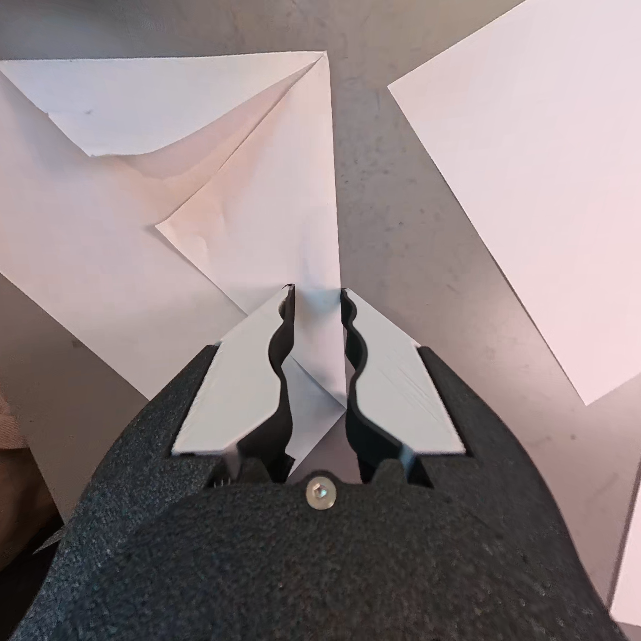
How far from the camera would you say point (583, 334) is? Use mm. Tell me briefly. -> Its depth is about 155 millimeters.
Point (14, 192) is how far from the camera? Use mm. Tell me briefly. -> I'd say 154 millimeters.
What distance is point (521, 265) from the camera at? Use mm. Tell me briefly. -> Its depth is about 155 millimeters.
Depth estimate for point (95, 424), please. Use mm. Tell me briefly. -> Maybe 153 millimeters.
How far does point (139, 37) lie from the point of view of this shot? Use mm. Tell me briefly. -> Roughly 155 millimeters.
